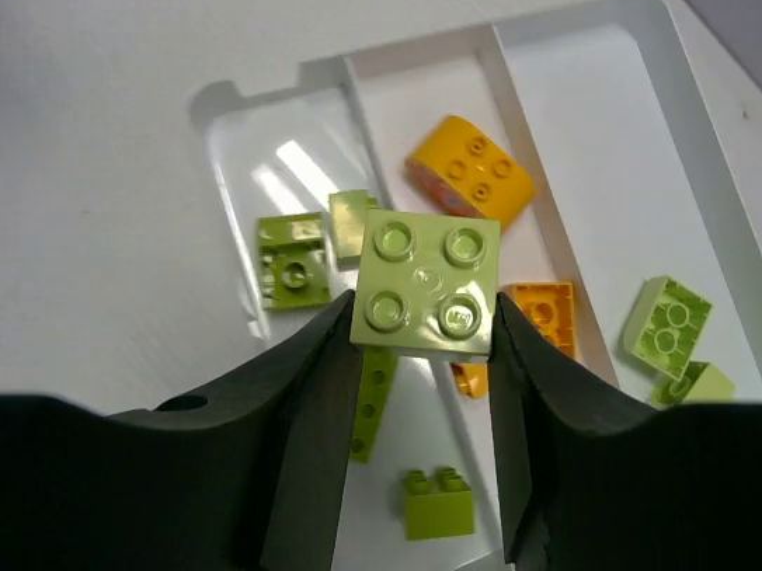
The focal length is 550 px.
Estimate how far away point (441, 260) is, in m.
0.123
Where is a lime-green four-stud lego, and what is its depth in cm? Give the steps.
Pixel: (428, 282)
Endpoints: (419, 356), (433, 215)
Span in the image = √((433 − 419)² + (356 − 215)²) = 142 px
Actual span ≈ 3.2 cm
Distance from the camera = focal length × actual span / span in the image = 550 × 3.2 / 142 = 12.4 cm
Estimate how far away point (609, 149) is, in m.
0.325
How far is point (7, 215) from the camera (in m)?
0.262
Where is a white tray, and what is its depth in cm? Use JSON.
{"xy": [703, 199], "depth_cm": 32.3}
